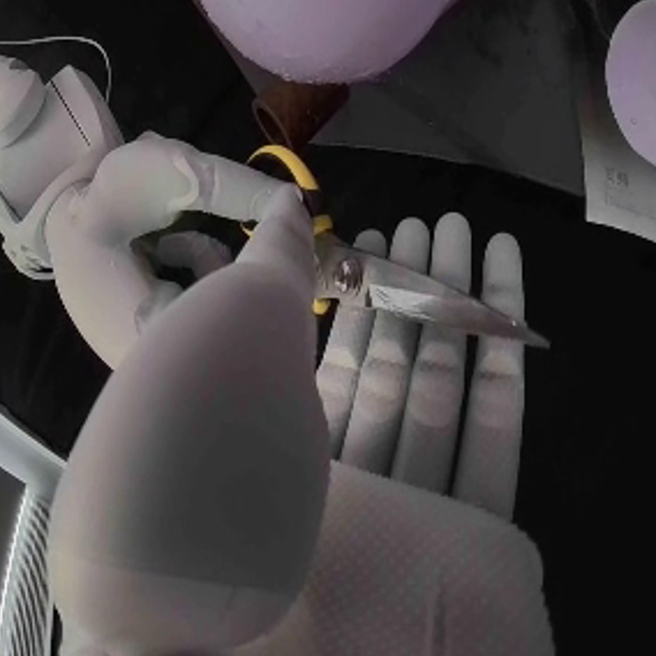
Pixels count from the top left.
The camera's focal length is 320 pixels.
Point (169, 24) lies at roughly 809 millimeters from the camera.
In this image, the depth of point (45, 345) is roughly 970 millimeters.
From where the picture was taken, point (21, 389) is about 958 millimeters away.
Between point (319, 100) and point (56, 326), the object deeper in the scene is point (56, 326).
